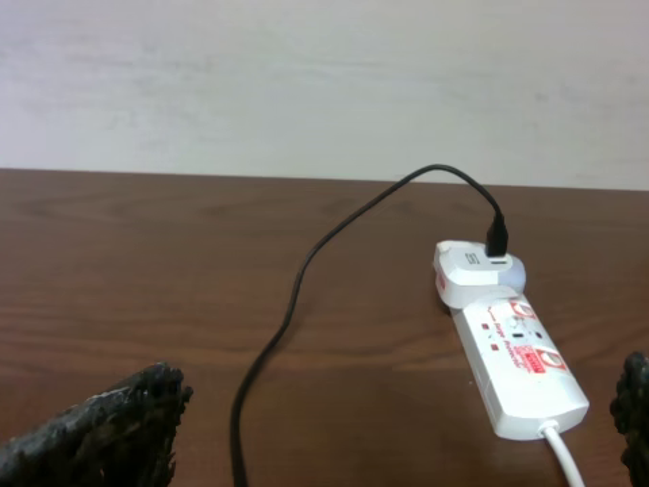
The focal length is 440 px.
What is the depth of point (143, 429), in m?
0.086
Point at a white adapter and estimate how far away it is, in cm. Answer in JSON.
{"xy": [534, 399], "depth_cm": 27.6}
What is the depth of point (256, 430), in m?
0.271
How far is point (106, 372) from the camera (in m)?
0.300
